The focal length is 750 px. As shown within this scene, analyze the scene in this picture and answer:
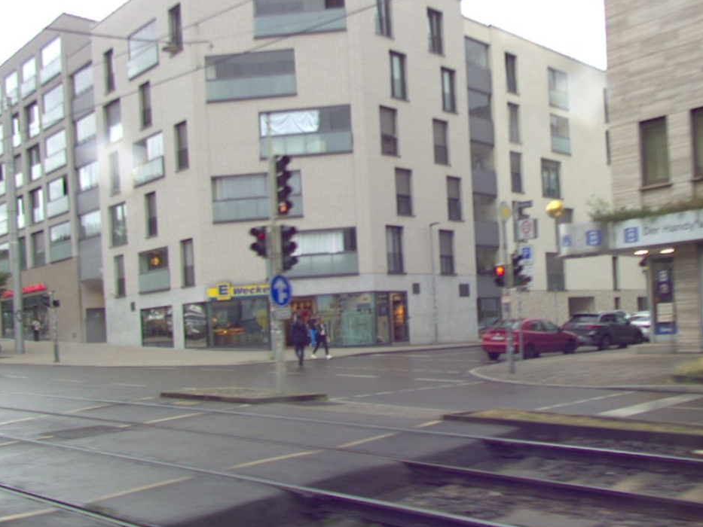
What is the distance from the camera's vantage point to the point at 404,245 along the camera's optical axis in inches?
1473

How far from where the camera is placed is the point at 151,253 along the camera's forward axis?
44.3m

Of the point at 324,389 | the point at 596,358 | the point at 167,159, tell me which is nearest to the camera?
the point at 324,389

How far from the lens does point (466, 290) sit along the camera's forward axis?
132 ft

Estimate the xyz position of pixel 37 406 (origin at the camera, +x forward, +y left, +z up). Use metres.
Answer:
(11.88, 4.87, -2.17)

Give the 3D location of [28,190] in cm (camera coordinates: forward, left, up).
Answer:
(5425, 2234, 485)

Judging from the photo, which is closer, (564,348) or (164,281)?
(564,348)

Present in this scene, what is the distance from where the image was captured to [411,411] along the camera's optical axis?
9.66 m

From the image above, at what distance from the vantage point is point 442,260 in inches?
1557

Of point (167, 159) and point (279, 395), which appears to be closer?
point (279, 395)

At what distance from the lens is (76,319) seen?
4825 centimetres

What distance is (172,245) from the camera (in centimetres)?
3925

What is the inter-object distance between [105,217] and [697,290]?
34.5 meters

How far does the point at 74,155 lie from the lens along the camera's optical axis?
159 feet

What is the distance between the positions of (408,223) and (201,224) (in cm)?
1013

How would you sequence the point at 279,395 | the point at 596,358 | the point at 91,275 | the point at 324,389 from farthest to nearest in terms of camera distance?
the point at 91,275
the point at 596,358
the point at 324,389
the point at 279,395

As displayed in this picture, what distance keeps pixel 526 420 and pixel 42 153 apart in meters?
49.6

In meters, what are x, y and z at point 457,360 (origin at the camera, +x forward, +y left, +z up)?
(20.96, -3.01, -2.69)

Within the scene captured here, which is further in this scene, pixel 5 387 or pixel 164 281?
pixel 164 281

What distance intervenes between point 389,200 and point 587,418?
28754 millimetres

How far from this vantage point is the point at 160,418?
988cm

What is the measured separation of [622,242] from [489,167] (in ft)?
69.7

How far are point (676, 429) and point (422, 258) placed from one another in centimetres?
3031
